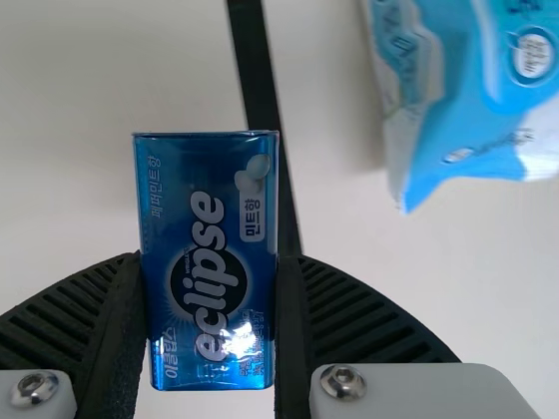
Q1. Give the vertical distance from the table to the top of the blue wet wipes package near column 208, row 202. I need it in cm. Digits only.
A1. 11.0

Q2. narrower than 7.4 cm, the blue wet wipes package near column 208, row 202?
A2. Yes.

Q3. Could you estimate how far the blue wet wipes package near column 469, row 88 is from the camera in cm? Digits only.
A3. 14.2

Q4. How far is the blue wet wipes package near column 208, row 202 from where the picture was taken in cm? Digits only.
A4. 10.2

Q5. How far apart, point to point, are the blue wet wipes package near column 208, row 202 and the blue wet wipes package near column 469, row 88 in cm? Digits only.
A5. 11.1

